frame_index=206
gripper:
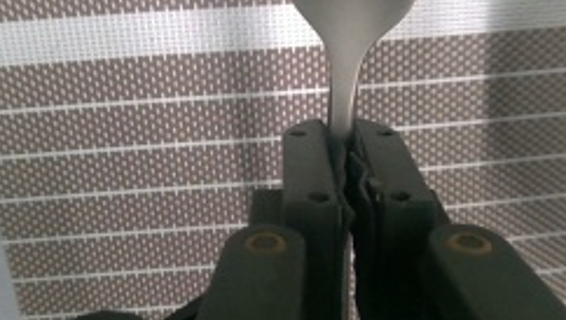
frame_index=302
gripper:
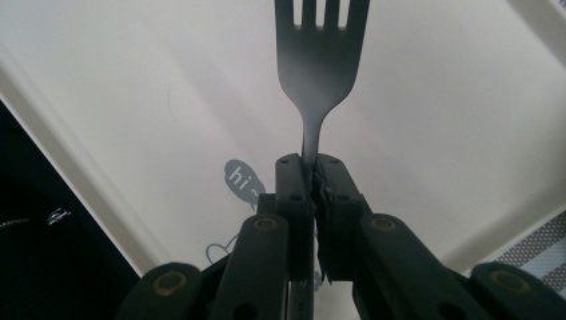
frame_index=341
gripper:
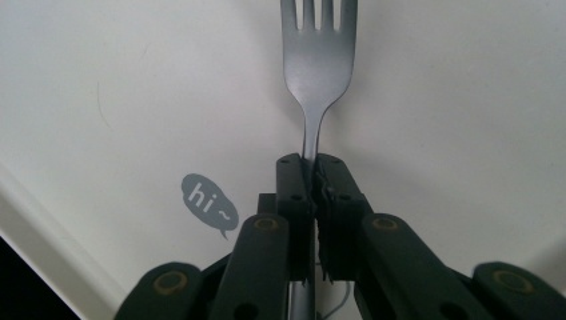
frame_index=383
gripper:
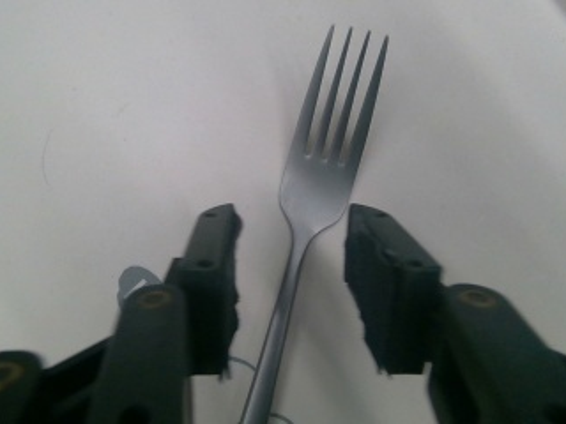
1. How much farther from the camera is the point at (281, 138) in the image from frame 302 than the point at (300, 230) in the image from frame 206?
9.8cm.
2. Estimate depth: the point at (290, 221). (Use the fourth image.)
Approximately 13.9cm.
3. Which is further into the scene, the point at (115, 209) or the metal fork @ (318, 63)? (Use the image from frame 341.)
The point at (115, 209).
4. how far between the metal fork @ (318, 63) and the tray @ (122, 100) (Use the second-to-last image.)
Approximately 9.9cm.
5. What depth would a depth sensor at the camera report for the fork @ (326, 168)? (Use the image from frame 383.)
Approximately 13.9cm.
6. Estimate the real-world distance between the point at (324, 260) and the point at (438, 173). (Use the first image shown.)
Approximately 8.0cm.
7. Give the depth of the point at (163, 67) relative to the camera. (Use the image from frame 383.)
Approximately 14.3cm.
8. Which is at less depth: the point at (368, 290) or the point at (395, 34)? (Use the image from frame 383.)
The point at (368, 290).
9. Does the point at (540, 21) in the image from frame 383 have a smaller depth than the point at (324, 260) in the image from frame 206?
No.
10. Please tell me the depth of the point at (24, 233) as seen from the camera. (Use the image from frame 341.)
Approximately 14.6cm.
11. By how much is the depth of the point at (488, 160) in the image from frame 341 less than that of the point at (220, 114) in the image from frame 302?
6.9cm.
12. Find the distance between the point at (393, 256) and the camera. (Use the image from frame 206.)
Approximately 7.7cm.
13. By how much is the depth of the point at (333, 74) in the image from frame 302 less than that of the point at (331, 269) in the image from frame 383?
4.6cm.
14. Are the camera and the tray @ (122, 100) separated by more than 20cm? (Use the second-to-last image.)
No.
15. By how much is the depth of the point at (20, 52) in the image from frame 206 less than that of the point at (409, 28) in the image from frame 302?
3.0cm.
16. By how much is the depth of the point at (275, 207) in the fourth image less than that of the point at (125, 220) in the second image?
4.7cm.
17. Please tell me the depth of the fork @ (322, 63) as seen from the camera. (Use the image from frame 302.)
Approximately 9.0cm.
